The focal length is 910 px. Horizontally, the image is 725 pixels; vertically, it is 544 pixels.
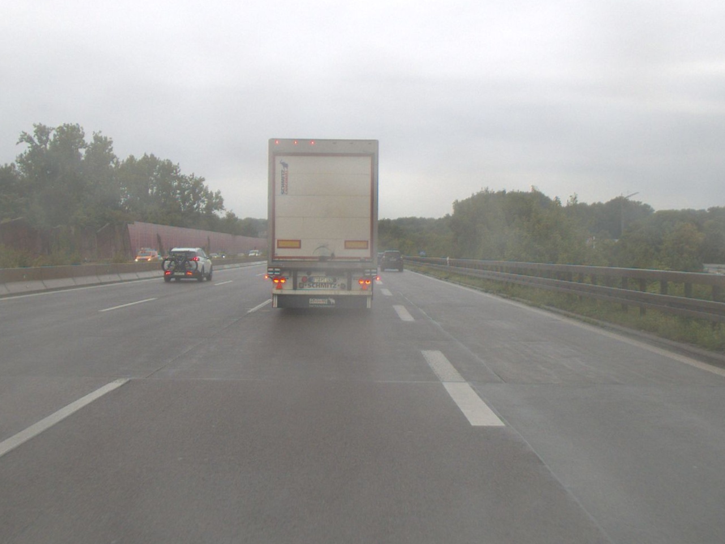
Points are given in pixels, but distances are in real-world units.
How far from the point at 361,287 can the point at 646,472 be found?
14294 millimetres

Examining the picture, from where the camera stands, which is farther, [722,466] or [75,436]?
[75,436]

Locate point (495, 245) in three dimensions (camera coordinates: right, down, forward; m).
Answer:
(9.25, -1.75, 63.69)

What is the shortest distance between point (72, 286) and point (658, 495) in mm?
32059

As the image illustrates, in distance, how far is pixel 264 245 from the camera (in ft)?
67.0

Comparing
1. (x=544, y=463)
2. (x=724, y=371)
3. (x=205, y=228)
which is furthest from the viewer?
(x=205, y=228)

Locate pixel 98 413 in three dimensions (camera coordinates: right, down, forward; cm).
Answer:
(-242, 124, 837)

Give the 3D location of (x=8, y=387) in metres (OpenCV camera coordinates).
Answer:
(-3.85, 1.20, 9.92)

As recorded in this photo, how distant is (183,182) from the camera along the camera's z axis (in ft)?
66.4

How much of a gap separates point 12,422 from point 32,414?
1.73 ft

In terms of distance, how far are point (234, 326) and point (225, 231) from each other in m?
2.91

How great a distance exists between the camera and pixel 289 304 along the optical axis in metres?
20.5

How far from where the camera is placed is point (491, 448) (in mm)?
7224

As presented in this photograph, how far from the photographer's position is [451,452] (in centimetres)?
702

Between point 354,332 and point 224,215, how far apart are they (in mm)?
4735

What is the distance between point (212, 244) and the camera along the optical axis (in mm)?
20225

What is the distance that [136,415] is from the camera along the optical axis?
27.3 ft

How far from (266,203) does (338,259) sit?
2.01m

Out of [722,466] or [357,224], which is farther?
[357,224]

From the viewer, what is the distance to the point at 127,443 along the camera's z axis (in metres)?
7.26

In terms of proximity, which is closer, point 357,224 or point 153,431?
point 153,431

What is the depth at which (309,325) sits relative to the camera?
18.5 metres

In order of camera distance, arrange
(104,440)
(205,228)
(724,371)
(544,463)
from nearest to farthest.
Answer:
1. (544,463)
2. (104,440)
3. (724,371)
4. (205,228)
